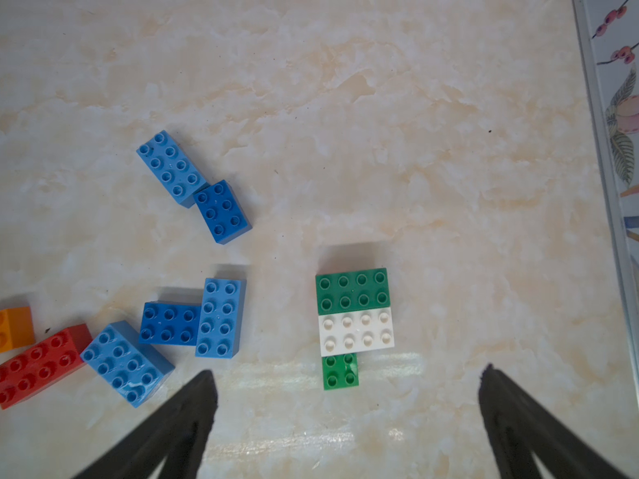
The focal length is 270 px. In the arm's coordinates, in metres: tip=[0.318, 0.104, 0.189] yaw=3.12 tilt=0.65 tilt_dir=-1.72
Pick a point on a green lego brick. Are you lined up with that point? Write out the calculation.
Green lego brick: pixel (355, 290)
Spot straight below the gripper: (336, 332)
Error right in the image ≈ 0.016 m
Error up in the image ≈ 0.033 m
Image right, in the arm's axes = (cos(yaw), sin(yaw)) = (cos(3.12), sin(3.12)) = (-1.000, 0.022)
Image up, in the arm's axes = (-sin(yaw), cos(yaw)) = (-0.022, -1.000)
Move = error right × image right + error up × image up = 0.016 × (-1.000, 0.022) + 0.033 × (-0.022, -1.000) = (-0.017, -0.033) m
Target = tip + move = (0.318, 0.104) + (-0.017, -0.033) = (0.301, 0.071) m
Length of the move = √((-0.017)² + (-0.033)²) = 0.037 m
Lined up (within 0.02 m)? 0.037 ≥ 0.02, so no
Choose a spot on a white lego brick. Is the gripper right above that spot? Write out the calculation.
White lego brick: pixel (357, 331)
Spot straight below the gripper: (336, 332)
Error right in the image ≈ 0.018 m
Error up in the image ≈ 0.000 m
Image right, in the arm's axes = (cos(yaw), sin(yaw)) = (cos(3.12), sin(3.12)) = (-1.000, 0.022)
Image up, in the arm's axes = (-sin(yaw), cos(yaw)) = (-0.022, -1.000)
Move = error right × image right + error up × image up = 0.018 × (-1.000, 0.022) + 0.000 × (-0.022, -1.000) = (-0.018, 0.000) m
Target = tip + move = (0.318, 0.104) + (-0.018, 0.000) = (0.300, 0.104) m
Length of the move = √((-0.018)² + 0.000²) = 0.018 m
Lined up (within 0.02 m)? 0.018 < 0.02, so yes
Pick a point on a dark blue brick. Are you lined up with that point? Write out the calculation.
Dark blue brick: pixel (222, 212)
Spot straight below the gripper: (336, 332)
Error right in the image ≈ -0.108 m
Error up in the image ≈ 0.100 m
Image right, in the arm's axes = (cos(yaw), sin(yaw)) = (cos(3.12), sin(3.12)) = (-1.000, 0.022)
Image up, in the arm's axes = (-sin(yaw), cos(yaw)) = (-0.022, -1.000)
Move = error right × image right + error up × image up = -0.108 × (-1.000, 0.022) + 0.100 × (-0.022, -1.000) = (0.106, -0.102) m
Target = tip + move = (0.318, 0.104) + (0.106, -0.102) = (0.424, 0.002) m
Length of the move = √(0.106² + (-0.102)²) = 0.147 m
Lined up (within 0.02 m)? 0.147 ≥ 0.02, so no
